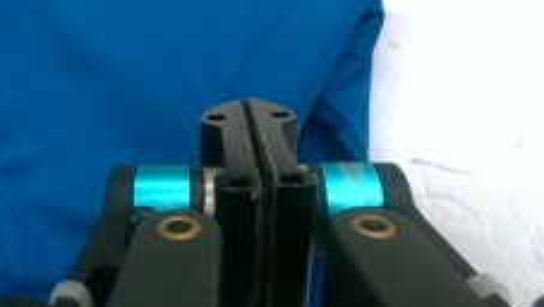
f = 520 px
**Question:** What's the distance to the spot at (396, 181) from the camera position? A rough figure will do. Tell me briefly.
**Answer:** Somewhere near 0.09 metres.

**Question:** What's the distance to the spot at (13, 123) from the camera position? A rough figure will do. Tell me briefly.
**Answer:** Somewhere near 0.19 metres.

**Question:** What's the distance to the spot at (236, 8) from the camera position? A rough figure will do. Tell me briefly.
**Answer:** Somewhere near 0.19 metres.

**Question:** What's the distance to the spot at (293, 250) from the camera position? A rough figure will do. Tell me briefly.
**Answer:** Somewhere near 0.09 metres.

**Question:** What's the distance to the spot at (329, 75) from the camera position? A rough figure will do. Tell me briefly.
**Answer:** Somewhere near 0.16 metres.

**Question:** What's the distance to the spot at (104, 5) from the camera position? A rough figure will do. Tell me briefly.
**Answer:** Somewhere near 0.20 metres.

**Question:** How far from the camera would you say the spot at (70, 1) is? A rough figure will do. Tell me briefly.
**Answer:** Estimated at 0.21 metres.

